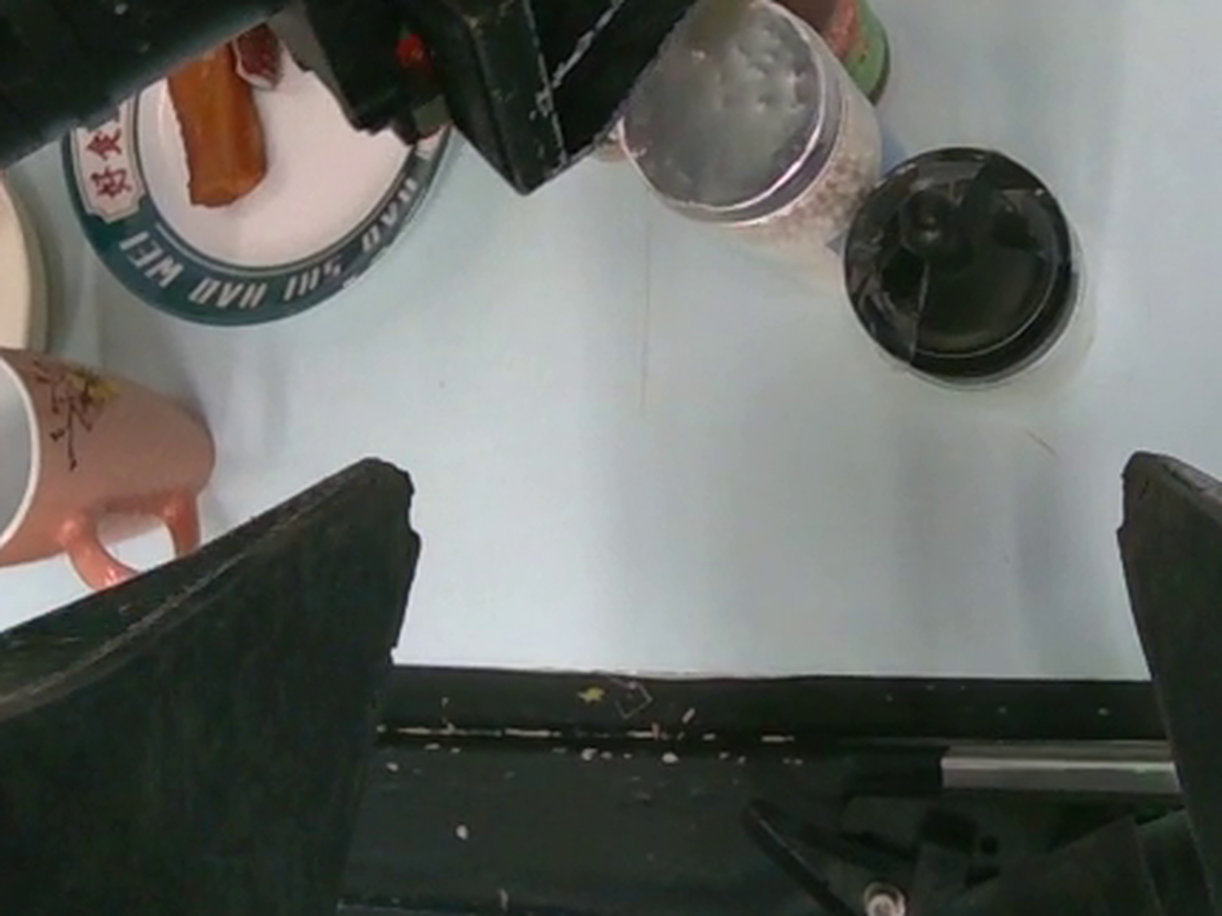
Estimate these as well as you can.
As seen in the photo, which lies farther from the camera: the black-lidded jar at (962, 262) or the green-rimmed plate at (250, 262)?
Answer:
The green-rimmed plate.
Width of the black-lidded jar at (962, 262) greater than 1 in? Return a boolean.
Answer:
True
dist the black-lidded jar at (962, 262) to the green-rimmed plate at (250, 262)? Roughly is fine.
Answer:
Approximately 33 cm.
